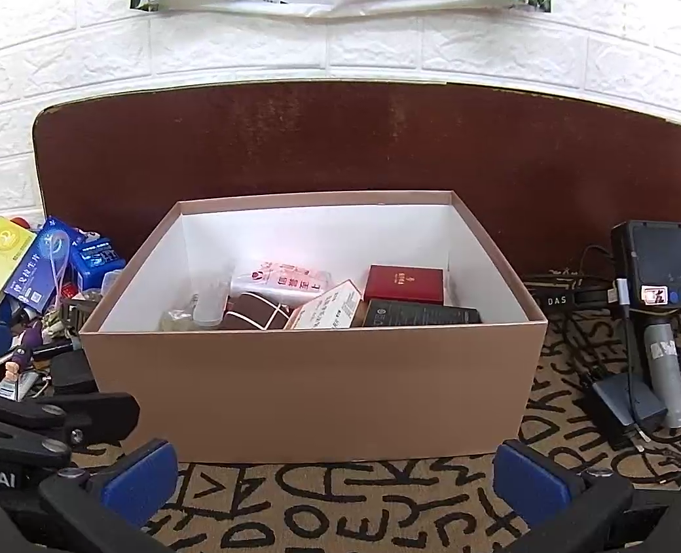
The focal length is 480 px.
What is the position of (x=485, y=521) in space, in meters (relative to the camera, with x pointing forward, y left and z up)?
(0.286, -0.097, -0.161)

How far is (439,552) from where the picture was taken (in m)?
0.268

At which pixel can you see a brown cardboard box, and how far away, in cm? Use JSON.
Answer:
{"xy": [312, 387], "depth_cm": 30.6}

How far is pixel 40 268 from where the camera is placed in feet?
1.650

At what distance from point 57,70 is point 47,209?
186 millimetres

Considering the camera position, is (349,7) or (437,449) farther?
(349,7)

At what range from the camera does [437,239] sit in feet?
1.784

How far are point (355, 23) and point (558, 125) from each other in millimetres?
252

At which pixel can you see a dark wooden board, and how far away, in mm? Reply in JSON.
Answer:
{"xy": [378, 151], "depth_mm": 527}

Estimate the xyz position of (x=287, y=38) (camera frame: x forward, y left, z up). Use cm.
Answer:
(50.4, 5.8, 26.8)

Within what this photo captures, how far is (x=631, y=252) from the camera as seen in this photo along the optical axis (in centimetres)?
36.9

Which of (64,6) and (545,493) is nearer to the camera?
(545,493)

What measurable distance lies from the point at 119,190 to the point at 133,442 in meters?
0.346

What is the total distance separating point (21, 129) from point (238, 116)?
318 mm

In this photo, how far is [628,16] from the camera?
46.4 centimetres

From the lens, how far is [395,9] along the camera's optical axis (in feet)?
1.541

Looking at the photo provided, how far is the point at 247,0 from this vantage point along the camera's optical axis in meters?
0.473

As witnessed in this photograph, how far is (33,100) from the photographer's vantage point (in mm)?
525

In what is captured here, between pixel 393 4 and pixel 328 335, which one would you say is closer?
pixel 328 335
